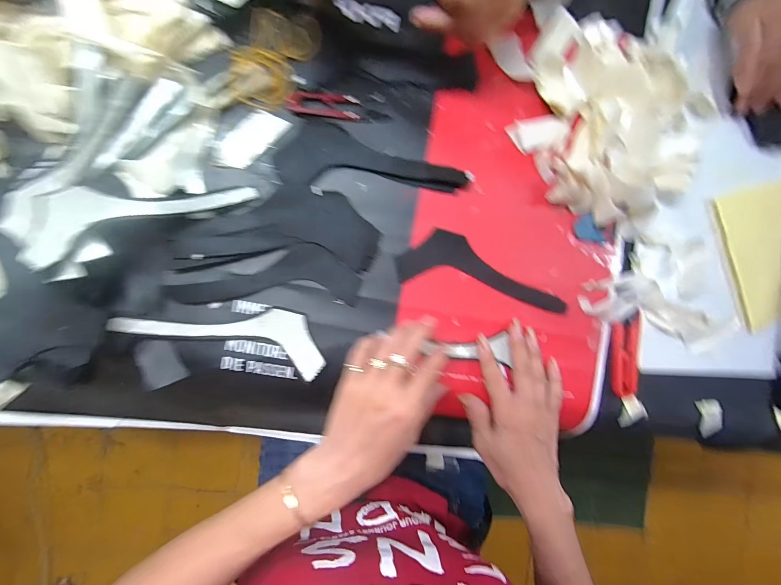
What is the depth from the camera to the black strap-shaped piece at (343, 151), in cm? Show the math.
Opposite edges: (273, 163), (464, 172)
Physical size parallel to the image plane ≈ 19.5 cm
Size in the image = sqrt((464 - 273)^2 + (172 - 163)^2) = 191 px
Focal length ≈ 330 px
Depth = focal length * physical size / size in the image = 330 * 19.5 / 191 = 33.7 cm
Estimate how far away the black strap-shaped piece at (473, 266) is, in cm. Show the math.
Opposite edges: (396, 270), (566, 303)
Physical size parallel to the image plane ≈ 18.2 cm
Size in the image = sqrt((566 - 396)^2 + (303 - 270)^2) = 173 px
Depth = focal length * physical size / size in the image = 330 * 18.2 / 173 = 34.7 cm
